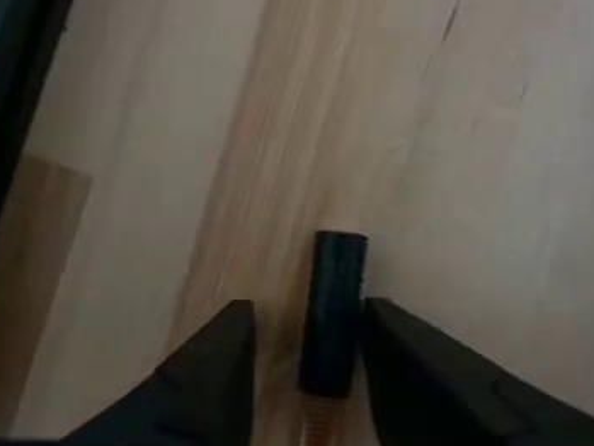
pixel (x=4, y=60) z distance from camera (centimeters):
8.5
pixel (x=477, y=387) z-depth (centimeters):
7.1
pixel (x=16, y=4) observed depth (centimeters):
8.4
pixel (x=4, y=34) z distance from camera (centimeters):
8.4
